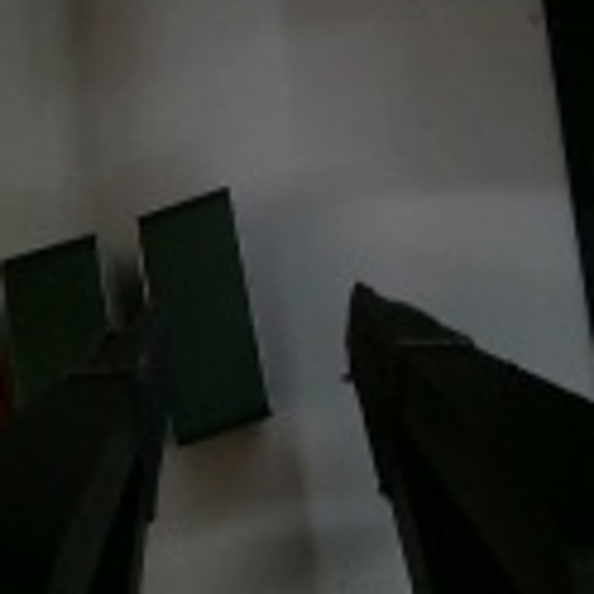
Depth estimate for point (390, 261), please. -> I'd estimate 191 mm.
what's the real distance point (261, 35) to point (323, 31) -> It comes to 16 mm.
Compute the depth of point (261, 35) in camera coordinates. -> Approximately 192 mm.
